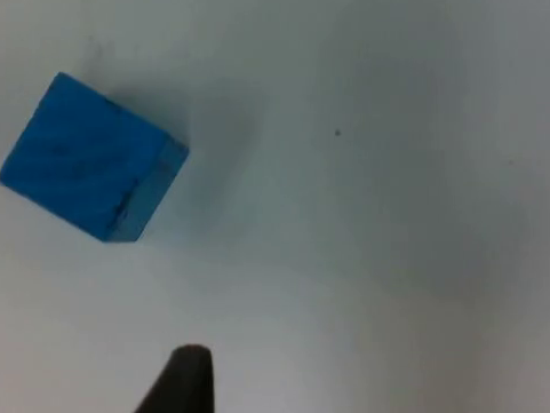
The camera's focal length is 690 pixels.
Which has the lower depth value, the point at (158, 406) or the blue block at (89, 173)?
point at (158, 406)

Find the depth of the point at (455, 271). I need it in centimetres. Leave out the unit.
29.9

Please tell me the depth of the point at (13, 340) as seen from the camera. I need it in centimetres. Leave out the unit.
30.5

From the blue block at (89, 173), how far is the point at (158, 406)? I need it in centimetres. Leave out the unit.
17.9

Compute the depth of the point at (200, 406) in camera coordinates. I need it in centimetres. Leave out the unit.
9.3

